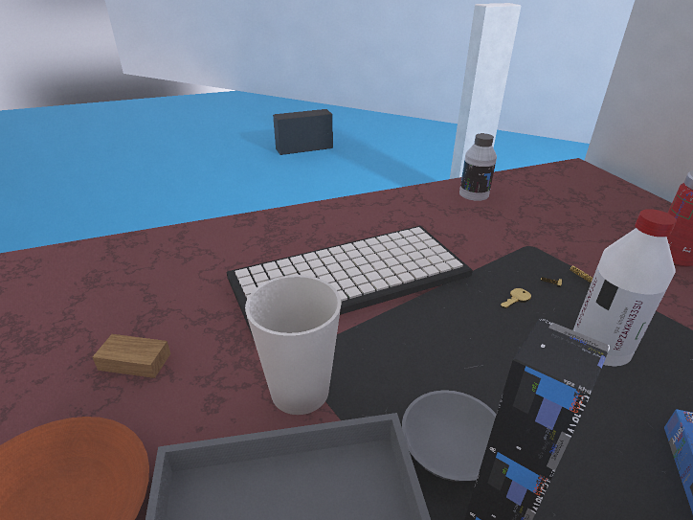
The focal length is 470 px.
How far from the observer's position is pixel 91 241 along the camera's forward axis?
2.291 ft

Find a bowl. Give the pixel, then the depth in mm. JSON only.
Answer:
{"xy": [448, 434], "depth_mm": 421}

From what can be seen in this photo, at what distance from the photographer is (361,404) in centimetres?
45.3

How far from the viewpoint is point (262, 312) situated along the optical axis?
0.430m

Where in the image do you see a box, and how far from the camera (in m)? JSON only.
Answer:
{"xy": [529, 435], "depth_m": 0.249}

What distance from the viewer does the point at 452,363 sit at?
0.499 metres

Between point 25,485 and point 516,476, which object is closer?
point 516,476

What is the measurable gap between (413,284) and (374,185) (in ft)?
7.255

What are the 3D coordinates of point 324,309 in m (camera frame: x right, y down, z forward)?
(-0.020, 0.047, 0.438)

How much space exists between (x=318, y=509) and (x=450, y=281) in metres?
0.343

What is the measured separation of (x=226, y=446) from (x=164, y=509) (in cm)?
6.2

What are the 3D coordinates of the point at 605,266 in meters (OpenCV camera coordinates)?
(0.257, 0.007, 0.461)

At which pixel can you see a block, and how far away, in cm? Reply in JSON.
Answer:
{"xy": [132, 355], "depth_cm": 47.9}

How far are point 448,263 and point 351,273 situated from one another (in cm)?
13.3

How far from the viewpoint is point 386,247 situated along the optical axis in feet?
2.167

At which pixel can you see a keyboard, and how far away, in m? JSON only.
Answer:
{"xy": [363, 269], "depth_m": 0.614}

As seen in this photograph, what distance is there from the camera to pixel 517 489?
27.5 centimetres

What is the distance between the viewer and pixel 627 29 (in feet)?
2.862

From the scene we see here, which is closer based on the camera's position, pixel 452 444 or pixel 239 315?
pixel 452 444

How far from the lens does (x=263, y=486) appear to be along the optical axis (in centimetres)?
38.0
